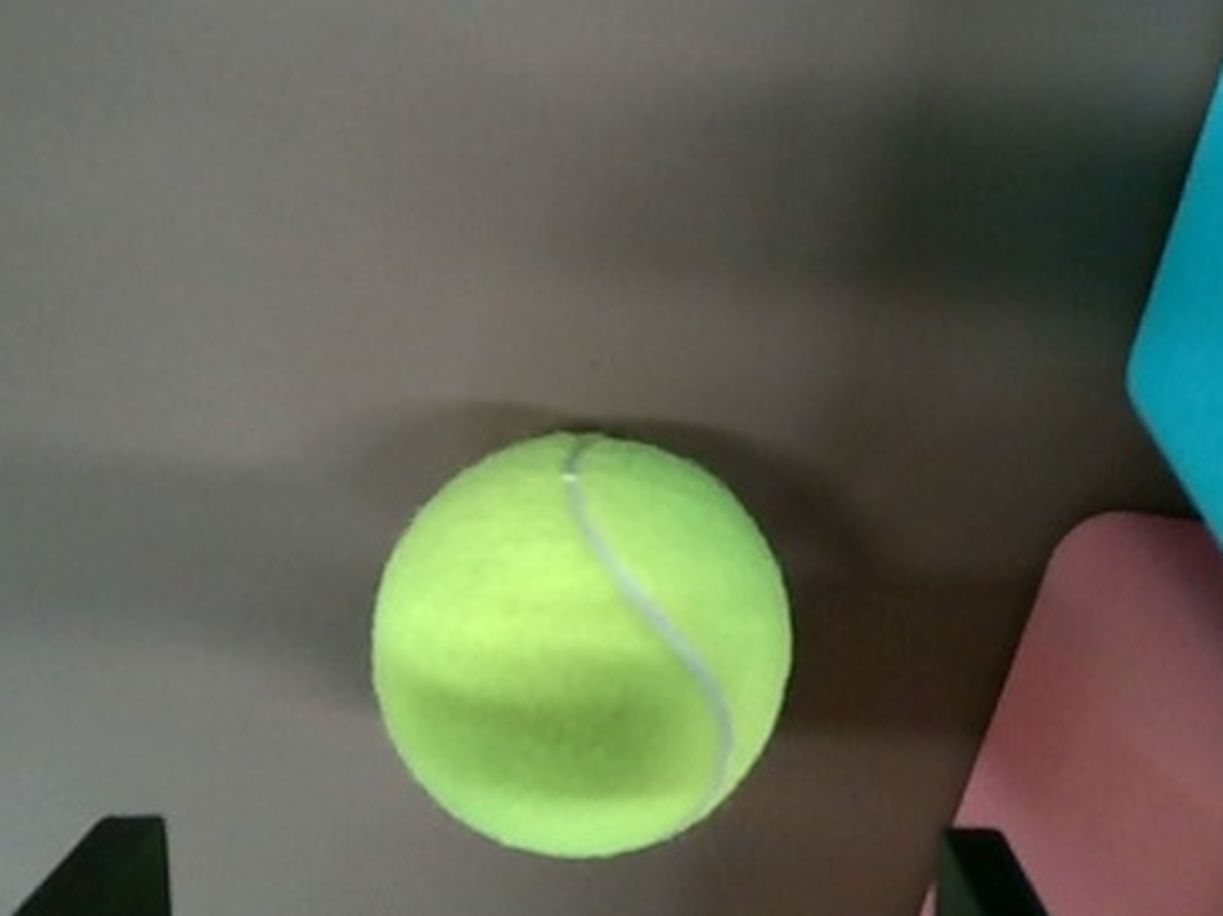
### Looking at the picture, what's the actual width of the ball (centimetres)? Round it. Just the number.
6

